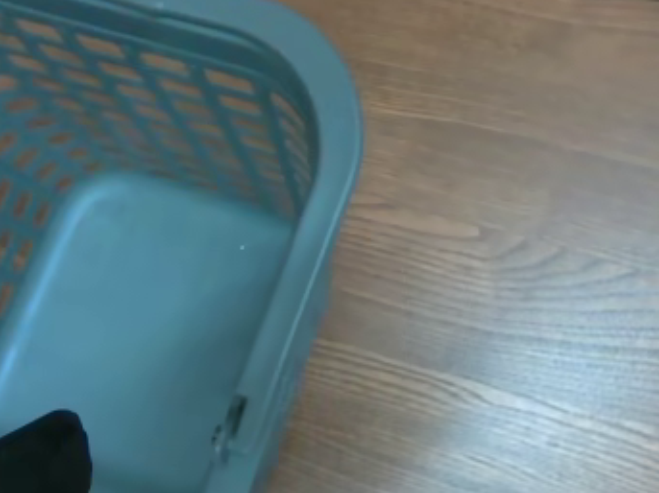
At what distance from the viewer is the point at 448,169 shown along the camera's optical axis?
526mm

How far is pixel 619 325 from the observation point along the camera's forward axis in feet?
1.564

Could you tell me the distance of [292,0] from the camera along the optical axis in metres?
0.585

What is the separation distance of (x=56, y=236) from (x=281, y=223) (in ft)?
0.600

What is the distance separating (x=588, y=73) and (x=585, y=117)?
0.143 feet

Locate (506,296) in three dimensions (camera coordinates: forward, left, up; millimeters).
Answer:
(495, -144, -41)

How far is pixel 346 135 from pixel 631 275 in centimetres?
34.5

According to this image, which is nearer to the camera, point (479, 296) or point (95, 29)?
point (95, 29)

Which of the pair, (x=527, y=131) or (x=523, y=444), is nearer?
(x=523, y=444)

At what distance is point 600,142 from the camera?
513mm

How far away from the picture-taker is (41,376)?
522 mm

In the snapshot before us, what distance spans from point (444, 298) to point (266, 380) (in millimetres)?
300

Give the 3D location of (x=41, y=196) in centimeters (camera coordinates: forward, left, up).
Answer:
(50.3, 21.8, 3.9)

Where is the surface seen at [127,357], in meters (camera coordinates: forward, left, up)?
(0.516, 0.156, -0.087)

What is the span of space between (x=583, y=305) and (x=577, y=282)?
1.9cm

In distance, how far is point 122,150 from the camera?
0.482 meters

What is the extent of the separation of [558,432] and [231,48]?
1.213 feet

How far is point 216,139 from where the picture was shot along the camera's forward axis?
0.390 meters

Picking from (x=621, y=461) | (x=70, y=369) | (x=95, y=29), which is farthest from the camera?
(x=70, y=369)

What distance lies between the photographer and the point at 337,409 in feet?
1.624

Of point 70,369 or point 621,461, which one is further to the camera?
point 70,369

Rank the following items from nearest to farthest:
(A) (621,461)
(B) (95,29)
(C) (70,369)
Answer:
(B) (95,29) → (A) (621,461) → (C) (70,369)

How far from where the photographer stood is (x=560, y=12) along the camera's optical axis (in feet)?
1.789
